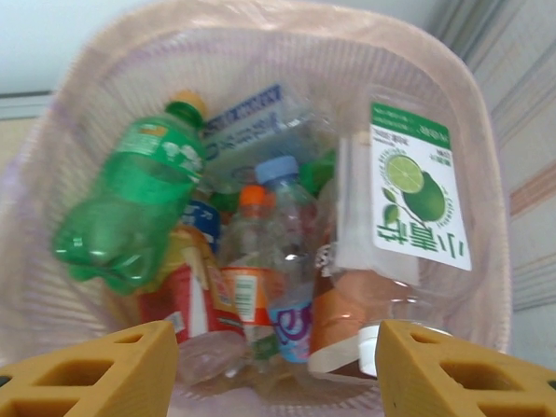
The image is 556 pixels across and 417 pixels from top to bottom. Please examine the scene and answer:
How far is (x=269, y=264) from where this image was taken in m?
0.263

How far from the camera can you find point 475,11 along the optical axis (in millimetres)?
492

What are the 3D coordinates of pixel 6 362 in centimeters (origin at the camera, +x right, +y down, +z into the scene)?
(-11.1, 6.3, 14.9)

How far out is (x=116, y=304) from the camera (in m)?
0.240

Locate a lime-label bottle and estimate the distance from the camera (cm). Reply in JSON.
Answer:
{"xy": [416, 193], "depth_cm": 18.5}

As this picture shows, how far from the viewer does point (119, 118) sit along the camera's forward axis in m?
0.256

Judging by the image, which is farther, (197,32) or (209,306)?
(197,32)

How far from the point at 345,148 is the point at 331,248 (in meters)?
0.057

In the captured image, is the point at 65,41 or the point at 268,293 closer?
the point at 268,293

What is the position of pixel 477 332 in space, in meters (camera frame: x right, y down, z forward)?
(0.086, 0.054, 0.159)

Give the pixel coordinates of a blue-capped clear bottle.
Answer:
(281, 212)

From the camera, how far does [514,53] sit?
43.2 cm

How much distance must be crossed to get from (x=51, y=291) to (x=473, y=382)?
201mm

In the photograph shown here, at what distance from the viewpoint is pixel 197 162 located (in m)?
0.250

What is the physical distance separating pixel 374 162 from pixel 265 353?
0.158 meters

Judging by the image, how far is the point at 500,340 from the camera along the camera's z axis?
0.154 m

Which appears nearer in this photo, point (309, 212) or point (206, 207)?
point (309, 212)

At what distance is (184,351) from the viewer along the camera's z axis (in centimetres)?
21.0

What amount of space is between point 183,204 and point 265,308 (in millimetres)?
94
